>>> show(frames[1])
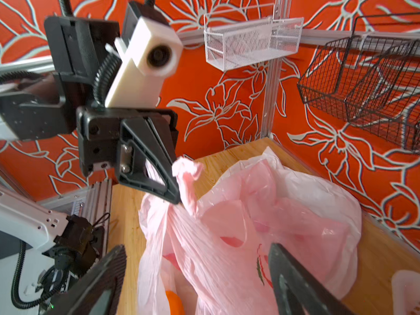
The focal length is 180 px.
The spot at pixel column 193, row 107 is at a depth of 68.8 cm.
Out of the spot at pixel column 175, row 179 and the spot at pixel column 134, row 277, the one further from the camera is the spot at pixel column 134, row 277.
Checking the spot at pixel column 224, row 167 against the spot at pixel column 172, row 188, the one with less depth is the spot at pixel column 172, row 188.
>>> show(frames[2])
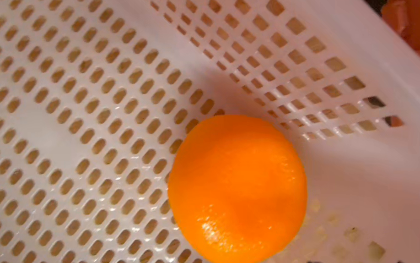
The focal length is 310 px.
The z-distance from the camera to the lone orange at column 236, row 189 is 16.1 cm.
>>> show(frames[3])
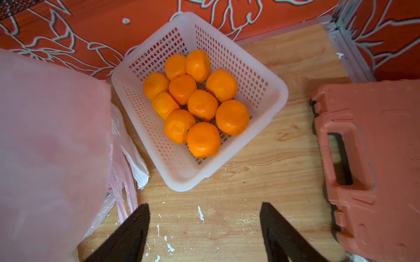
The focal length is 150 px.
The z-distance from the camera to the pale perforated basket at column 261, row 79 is 28.6 cm.
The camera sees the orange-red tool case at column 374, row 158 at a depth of 23.6 cm.
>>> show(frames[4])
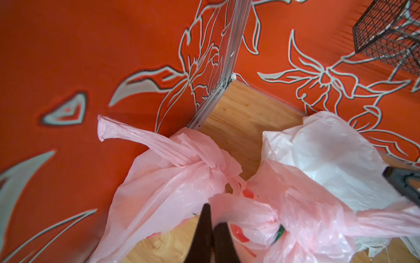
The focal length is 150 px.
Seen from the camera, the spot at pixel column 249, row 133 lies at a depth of 47.4 cm.
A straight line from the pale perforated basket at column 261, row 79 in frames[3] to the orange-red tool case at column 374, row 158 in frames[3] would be 21.7 cm long.
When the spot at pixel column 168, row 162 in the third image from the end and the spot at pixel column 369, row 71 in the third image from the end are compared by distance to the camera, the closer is the spot at pixel column 369, row 71 in the third image from the end.
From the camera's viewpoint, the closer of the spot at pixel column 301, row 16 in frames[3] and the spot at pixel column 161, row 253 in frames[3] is the spot at pixel column 161, row 253 in frames[3].
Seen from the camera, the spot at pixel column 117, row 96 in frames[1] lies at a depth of 15.1 cm.
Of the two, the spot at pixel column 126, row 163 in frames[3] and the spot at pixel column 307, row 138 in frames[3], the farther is the spot at pixel column 126, row 163 in frames[3].
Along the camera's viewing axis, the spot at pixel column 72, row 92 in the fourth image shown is 12.9 cm out.
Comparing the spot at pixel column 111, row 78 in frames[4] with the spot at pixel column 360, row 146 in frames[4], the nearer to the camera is the spot at pixel column 111, row 78 in frames[4].
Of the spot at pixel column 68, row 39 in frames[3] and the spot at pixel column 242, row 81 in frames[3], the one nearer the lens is the spot at pixel column 242, row 81 in frames[3].
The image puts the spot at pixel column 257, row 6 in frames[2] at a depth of 12.8 cm.
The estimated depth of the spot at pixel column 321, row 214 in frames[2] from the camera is 18.4 cm.
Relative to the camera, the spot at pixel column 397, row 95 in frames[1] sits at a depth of 42.1 cm.
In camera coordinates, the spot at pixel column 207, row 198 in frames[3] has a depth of 32.7 cm.
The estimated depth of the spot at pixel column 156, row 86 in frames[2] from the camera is 20.2 cm.
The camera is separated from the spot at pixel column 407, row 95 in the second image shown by 11.5 cm.
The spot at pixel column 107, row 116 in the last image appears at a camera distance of 17.2 cm.
